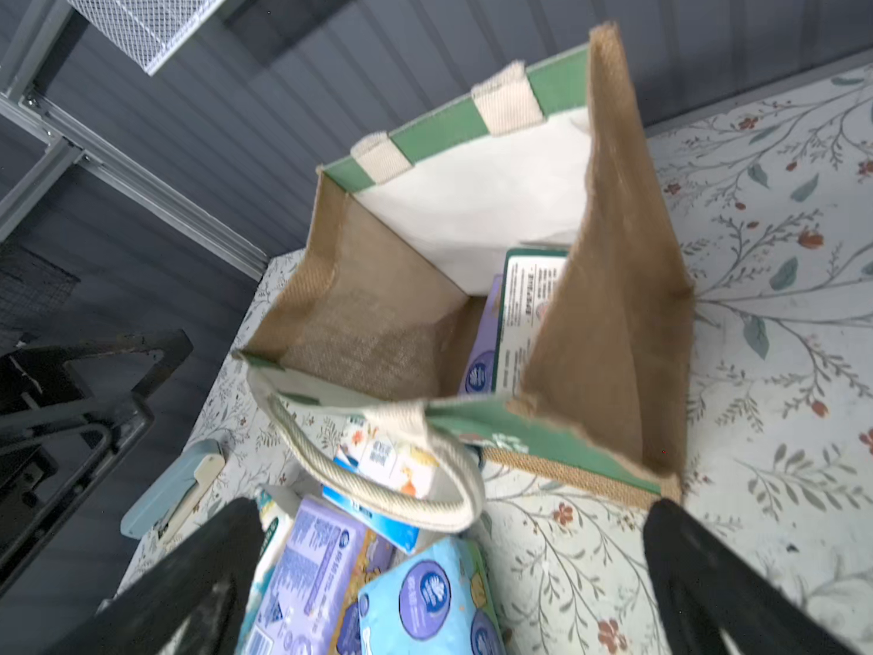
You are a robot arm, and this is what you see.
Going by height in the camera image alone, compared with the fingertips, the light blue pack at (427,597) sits lower.
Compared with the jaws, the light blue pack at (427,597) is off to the left.
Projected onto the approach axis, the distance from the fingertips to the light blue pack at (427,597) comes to 10.7 cm.
